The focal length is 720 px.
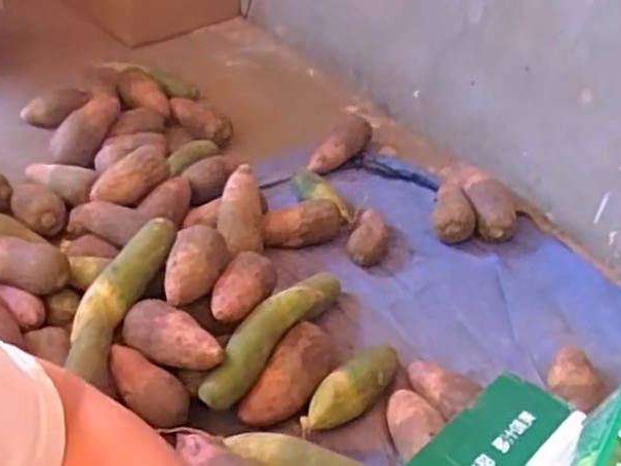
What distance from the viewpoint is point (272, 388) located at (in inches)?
35.61

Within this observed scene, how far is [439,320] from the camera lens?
1.09 m

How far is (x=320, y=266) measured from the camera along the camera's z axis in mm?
1143

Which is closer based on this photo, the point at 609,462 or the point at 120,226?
the point at 609,462

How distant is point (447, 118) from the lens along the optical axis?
1408mm

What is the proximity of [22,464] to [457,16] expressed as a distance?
122.4 cm

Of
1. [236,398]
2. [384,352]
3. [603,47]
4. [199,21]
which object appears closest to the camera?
[236,398]

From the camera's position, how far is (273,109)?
5.126ft

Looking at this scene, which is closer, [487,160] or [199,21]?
[487,160]

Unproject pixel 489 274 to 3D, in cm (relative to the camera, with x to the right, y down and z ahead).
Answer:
(29.3, 6.8, 118.7)

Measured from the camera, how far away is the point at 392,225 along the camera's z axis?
127.0cm

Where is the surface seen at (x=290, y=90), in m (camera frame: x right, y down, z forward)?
(-0.043, -0.310, 1.561)

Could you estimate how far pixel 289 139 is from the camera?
1.57 metres

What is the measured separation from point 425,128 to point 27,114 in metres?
0.77

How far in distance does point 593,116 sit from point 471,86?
0.23 meters

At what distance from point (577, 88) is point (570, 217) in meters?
0.22

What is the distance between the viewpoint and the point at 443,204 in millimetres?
1222

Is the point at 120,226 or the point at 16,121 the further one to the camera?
the point at 16,121

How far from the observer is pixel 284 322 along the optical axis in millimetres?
943

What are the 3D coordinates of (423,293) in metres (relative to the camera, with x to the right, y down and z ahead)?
(0.178, 0.095, 1.135)

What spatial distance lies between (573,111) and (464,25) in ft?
0.86

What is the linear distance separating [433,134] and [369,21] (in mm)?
275

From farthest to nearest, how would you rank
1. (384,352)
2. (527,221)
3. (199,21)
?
(199,21) → (527,221) → (384,352)
